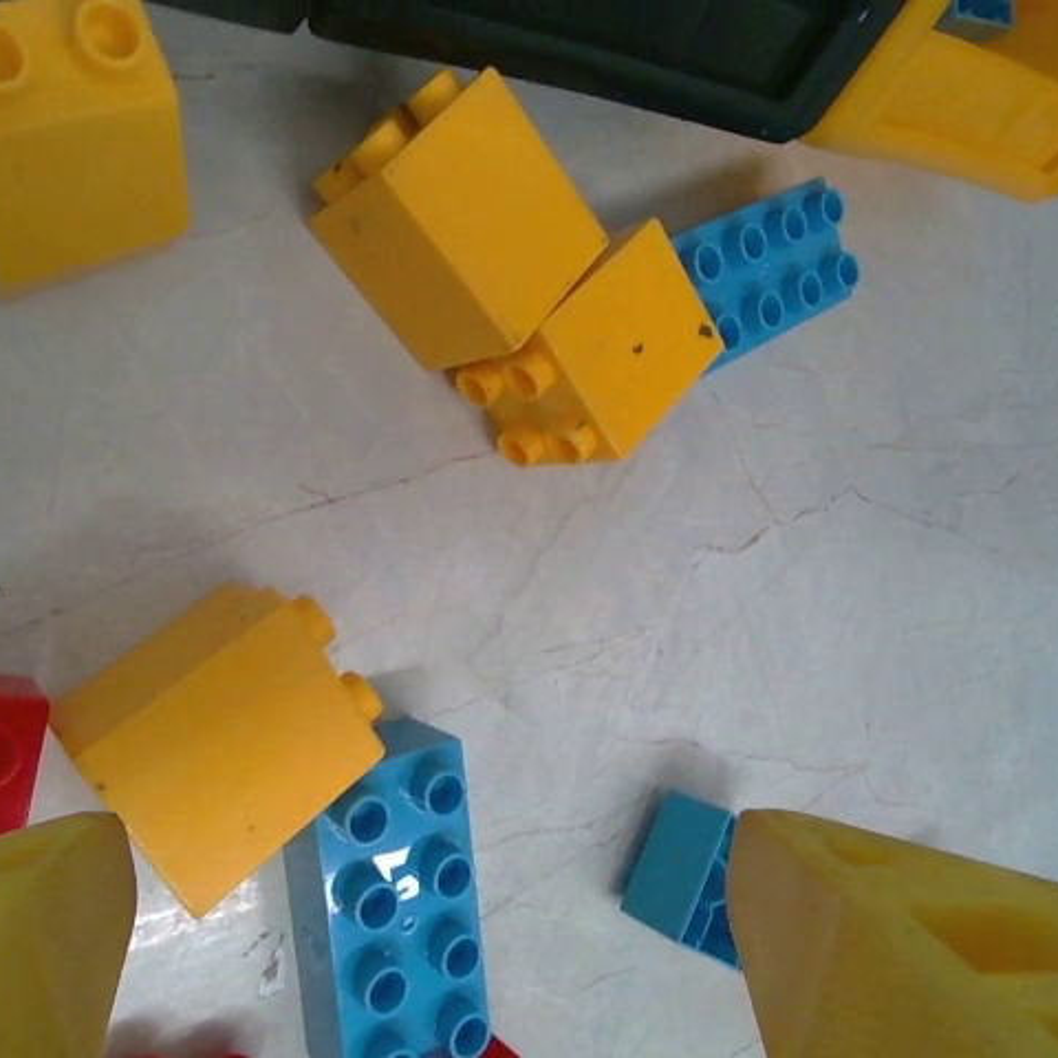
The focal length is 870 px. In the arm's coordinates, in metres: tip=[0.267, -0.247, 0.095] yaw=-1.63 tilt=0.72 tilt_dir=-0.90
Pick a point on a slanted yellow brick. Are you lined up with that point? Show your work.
Slanted yellow brick: at (214, 739)
Where the gripper would land if lowered straight down: (261, 765)
Gap right in the picture ≈ -0.006 m
Gap up in the picture ≈ 0.005 m
Picture right, in the arm's axes = (cos(yaw), sin(yaw)) = (cos(-1.63), sin(-1.63)) = (-0.059, -0.998)
Picture up, in the arm's axes = (-sin(yaw), cos(yaw)) = (0.998, -0.059)
Move = gap right · picture right + gap up · picture up = -0.006 · (-0.059, -0.998) + 0.005 · (0.998, -0.059) = (0.005, 0.006) m
Target = tip + move = (0.267, -0.247) + (0.005, 0.006) = (0.272, -0.241) m
Distance to move = √(0.005² + 0.006²) = 0.008 m
Lined up (within 0.02 m)? 0.008 < 0.02, so yes
